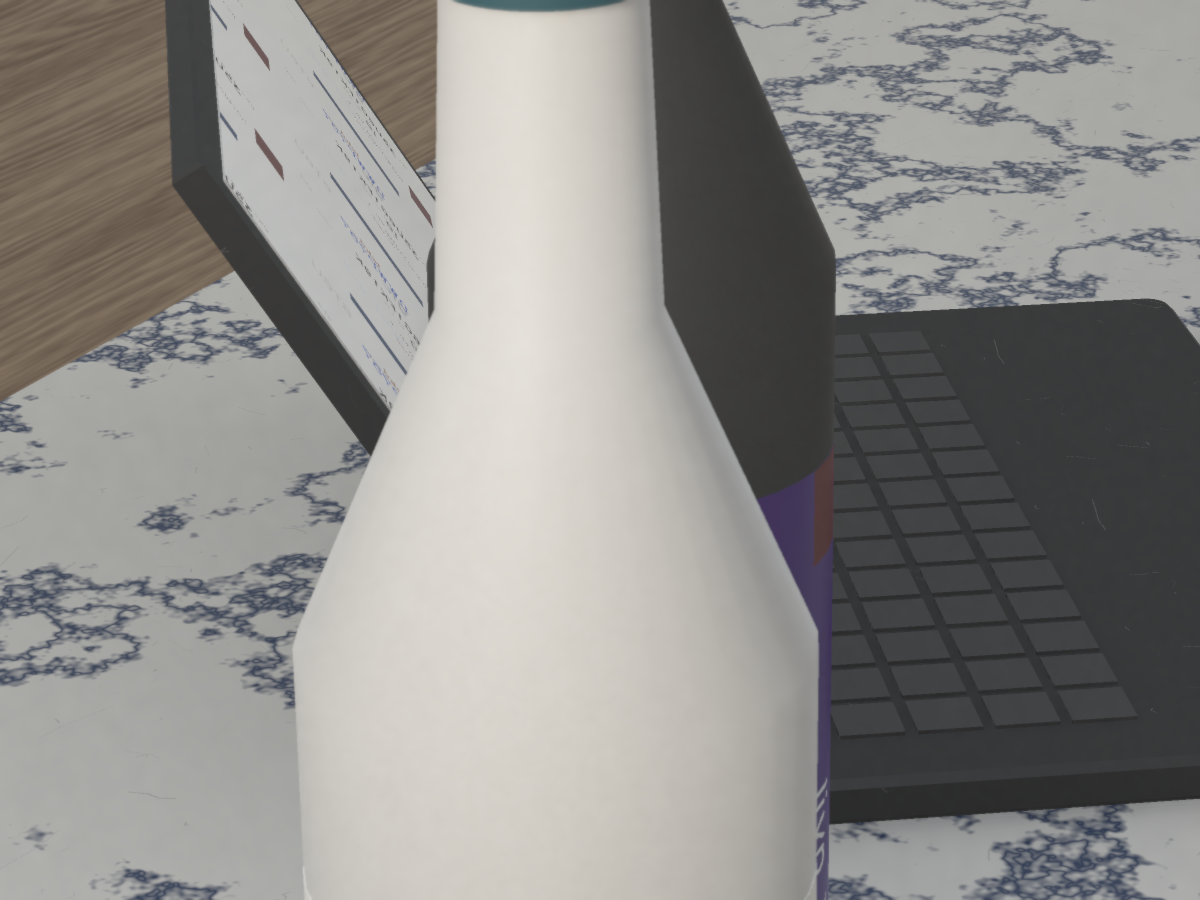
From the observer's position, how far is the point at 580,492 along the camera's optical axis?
49.4 cm

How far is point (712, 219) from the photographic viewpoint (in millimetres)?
647

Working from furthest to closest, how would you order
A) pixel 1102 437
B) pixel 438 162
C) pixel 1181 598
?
pixel 1102 437, pixel 1181 598, pixel 438 162

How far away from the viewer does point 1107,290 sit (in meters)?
1.191

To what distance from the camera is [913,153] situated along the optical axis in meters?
1.325

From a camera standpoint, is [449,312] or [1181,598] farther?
[1181,598]

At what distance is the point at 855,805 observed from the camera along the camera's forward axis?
85.8cm

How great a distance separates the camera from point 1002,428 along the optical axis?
1.053 meters

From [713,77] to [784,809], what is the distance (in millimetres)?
177

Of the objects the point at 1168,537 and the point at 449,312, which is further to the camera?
the point at 1168,537

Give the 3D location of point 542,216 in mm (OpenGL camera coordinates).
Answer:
(-8, 31, -487)

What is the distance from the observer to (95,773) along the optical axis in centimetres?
89.0

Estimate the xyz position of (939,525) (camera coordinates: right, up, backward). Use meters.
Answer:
(0.092, -0.020, -0.988)

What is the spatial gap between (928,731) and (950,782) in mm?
22

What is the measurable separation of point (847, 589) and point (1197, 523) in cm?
10.5

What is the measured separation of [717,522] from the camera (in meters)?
0.505

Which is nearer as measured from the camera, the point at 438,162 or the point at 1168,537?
the point at 438,162

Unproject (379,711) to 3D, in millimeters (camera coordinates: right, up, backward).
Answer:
(-30, -36, -502)

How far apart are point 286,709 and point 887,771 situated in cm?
15.9

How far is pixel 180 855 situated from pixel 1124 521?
288 mm

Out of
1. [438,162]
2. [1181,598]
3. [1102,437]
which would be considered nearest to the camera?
[438,162]

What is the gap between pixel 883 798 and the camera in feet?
2.815

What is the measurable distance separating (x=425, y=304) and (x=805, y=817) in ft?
1.472
